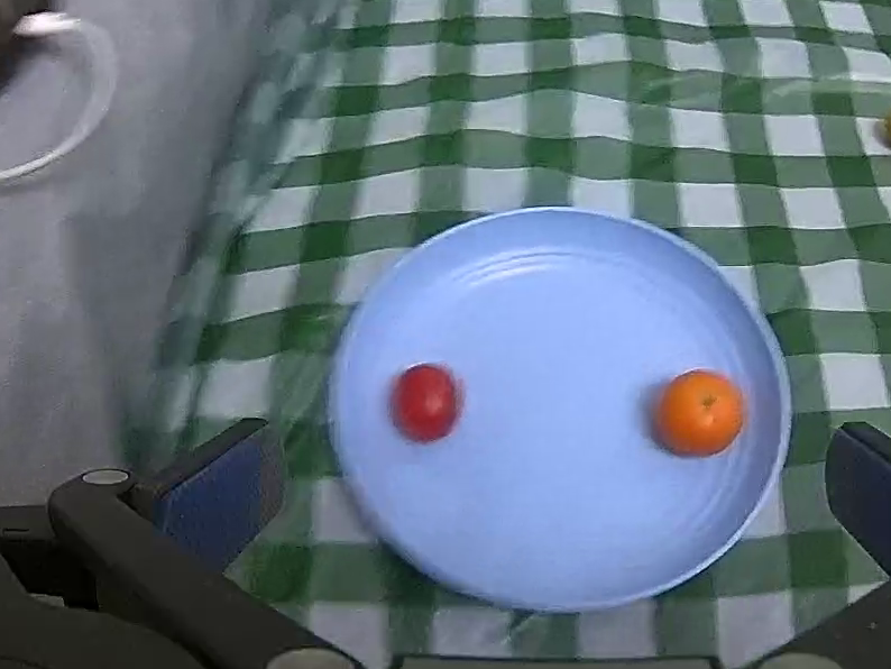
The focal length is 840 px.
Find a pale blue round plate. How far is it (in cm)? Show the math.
Pixel: (561, 315)
Edges: (330, 409), (789, 409)
Size in pixels = 789 − 330 = 459 px
Real size ≈ 19.8 cm
Depth = focal length × real size ÷ size in pixels = 840 × 19.8 ÷ 459 = 36.2 cm
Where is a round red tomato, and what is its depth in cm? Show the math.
Pixel: (424, 401)
Edges: (425, 364), (425, 441)
Size in pixels = 441 − 364 = 77 px
Real size ≈ 3.3 cm
Depth = focal length × real size ÷ size in pixels = 840 × 3.3 ÷ 77 = 36.0 cm
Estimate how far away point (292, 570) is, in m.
0.32
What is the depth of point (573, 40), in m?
0.52
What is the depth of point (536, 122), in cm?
46.9
